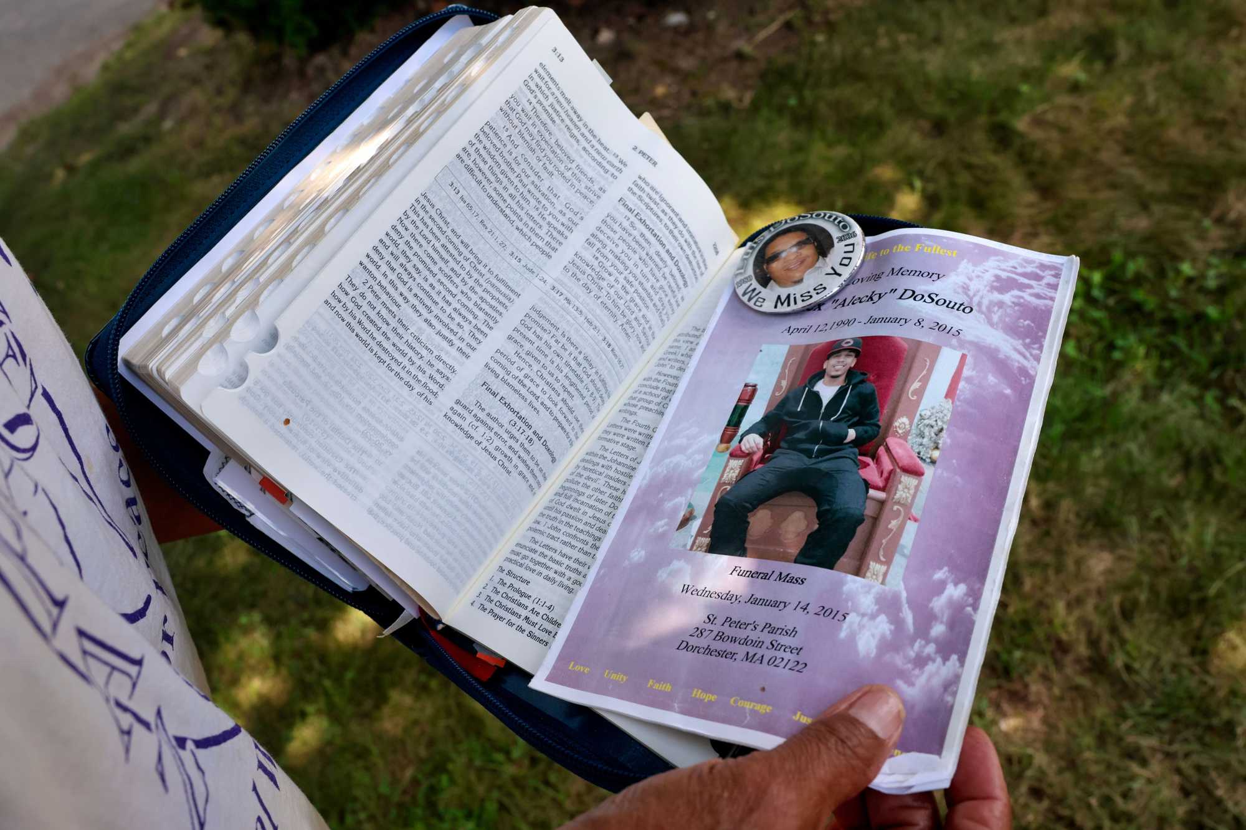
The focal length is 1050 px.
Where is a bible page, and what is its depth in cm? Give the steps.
Pixel: (477, 320)
Opposite edges: (328, 520), (632, 116)
Size in pixels = √((632 - 328)² + (520 - 116)²) = 506 px
Real size ≈ 18.9 cm
Distance from the camera = focal length × real size / size in pixels = 1050 × 18.9 / 506 = 39.2 cm
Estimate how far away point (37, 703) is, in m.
0.237
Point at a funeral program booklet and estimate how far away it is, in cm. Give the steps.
Pixel: (827, 502)
Opposite edges: (663, 721), (1017, 248)
Size in pixels = √((1017 - 663)² + (721 - 248)²) = 591 px
Real size ≈ 20.3 cm
Distance from the camera = focal length × real size / size in pixels = 1050 × 20.3 / 591 = 36.1 cm
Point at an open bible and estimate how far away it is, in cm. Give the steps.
Pixel: (477, 345)
Opposite edges: (118, 353), (1060, 323)
Size in pixels = √((1060 - 118)² + (353 - 323)²) = 942 px
Real size ≈ 34.7 cm
Distance from the camera = focal length × real size / size in pixels = 1050 × 34.7 / 942 = 38.7 cm
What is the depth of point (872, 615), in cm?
32.9
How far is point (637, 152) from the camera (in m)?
0.432
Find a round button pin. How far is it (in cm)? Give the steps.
Pixel: (800, 262)
Opposite edges: (736, 296), (861, 231)
Size in pixels = √((861 - 736)² + (296 - 231)²) = 141 px
Real size ≈ 5.7 cm
Distance from the camera = focal length × real size / size in pixels = 1050 × 5.7 / 141 = 42.4 cm
